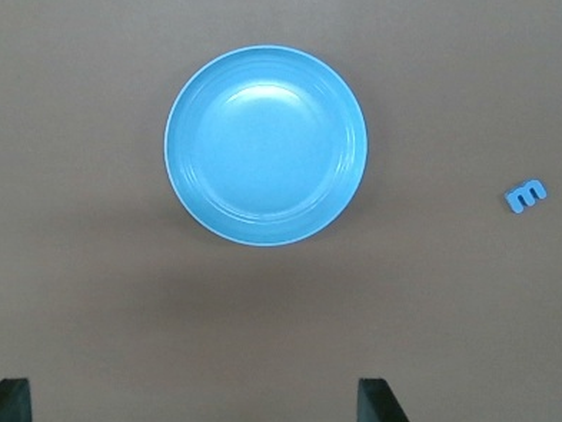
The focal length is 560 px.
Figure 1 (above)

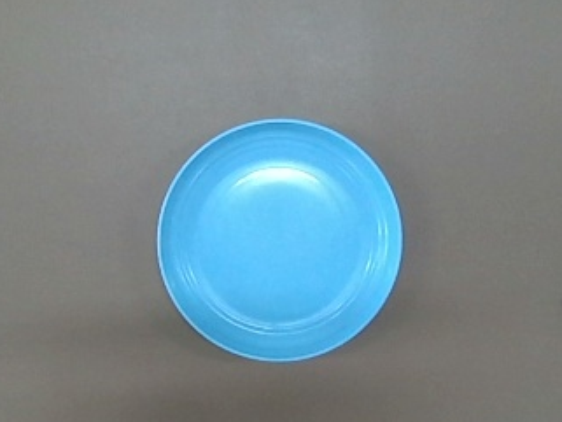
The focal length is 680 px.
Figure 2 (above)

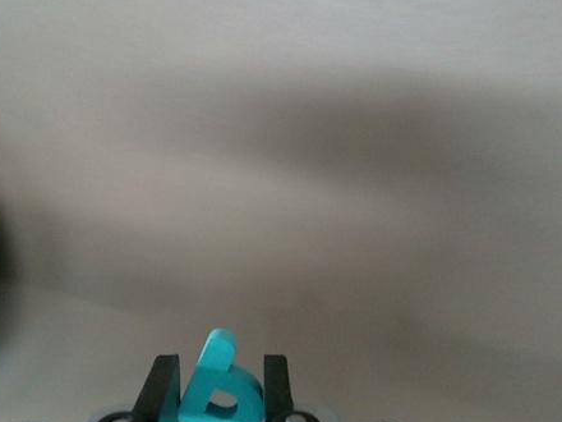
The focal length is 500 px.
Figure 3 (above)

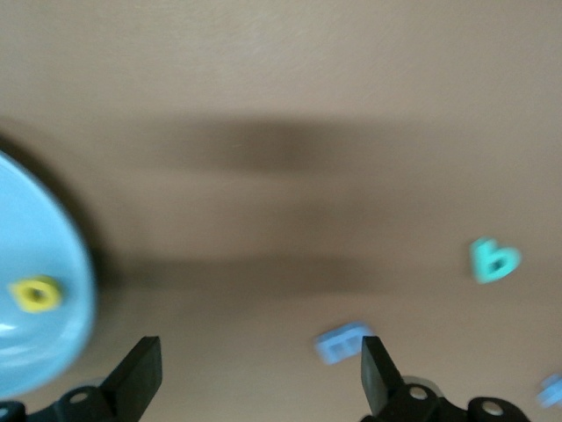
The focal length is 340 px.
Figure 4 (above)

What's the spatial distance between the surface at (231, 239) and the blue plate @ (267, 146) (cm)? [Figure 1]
9.9
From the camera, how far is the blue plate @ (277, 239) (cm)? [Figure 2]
56.6
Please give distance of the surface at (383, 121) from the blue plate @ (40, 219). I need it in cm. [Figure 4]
22.0
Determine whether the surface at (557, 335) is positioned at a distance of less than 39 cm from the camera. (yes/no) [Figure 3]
yes
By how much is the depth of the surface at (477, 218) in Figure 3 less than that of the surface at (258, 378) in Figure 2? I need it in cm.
38.9
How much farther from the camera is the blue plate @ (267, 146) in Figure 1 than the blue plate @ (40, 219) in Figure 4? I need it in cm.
34.6
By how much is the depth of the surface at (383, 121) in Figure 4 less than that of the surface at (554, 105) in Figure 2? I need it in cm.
37.0
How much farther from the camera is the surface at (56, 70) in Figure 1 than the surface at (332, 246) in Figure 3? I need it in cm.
32.7
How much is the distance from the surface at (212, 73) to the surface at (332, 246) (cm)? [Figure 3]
8.3
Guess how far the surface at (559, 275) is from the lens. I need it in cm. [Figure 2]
58.5
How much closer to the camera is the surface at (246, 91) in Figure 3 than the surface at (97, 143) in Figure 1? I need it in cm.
36.1
